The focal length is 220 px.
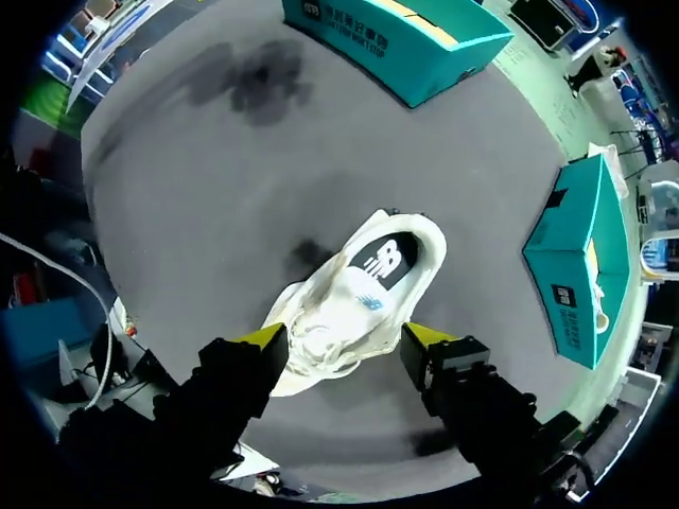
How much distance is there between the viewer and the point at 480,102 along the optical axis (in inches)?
12.52

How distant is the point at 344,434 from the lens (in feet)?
0.925

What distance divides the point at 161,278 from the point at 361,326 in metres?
0.312

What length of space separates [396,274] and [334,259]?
75 mm

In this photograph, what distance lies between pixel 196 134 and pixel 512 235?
1.843 feet

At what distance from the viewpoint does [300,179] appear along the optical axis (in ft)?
0.950

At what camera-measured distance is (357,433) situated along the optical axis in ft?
0.931

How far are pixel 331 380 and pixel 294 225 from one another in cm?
22.7

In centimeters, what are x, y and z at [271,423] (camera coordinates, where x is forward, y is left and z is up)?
(27.3, 12.3, -30.2)

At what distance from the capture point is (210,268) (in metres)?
0.276

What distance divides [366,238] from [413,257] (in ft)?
0.244

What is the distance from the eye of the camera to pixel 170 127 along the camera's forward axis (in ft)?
0.902

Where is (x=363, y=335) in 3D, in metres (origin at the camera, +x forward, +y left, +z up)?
(0.212, -0.019, -0.092)

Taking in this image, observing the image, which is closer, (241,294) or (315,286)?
(315,286)

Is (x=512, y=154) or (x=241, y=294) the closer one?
(x=241, y=294)

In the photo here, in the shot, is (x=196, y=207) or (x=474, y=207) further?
(x=474, y=207)

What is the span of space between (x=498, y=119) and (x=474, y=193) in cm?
19.6

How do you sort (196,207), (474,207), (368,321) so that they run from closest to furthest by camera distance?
(368,321) → (196,207) → (474,207)

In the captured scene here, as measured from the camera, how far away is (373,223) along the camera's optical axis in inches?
10.98

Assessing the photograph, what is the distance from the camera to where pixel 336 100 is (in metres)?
0.297

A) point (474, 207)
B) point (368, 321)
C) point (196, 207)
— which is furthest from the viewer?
point (474, 207)

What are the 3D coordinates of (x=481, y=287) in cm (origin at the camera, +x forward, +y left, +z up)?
(30.5, -21.6, -6.9)

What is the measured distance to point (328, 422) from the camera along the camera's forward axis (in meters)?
0.281
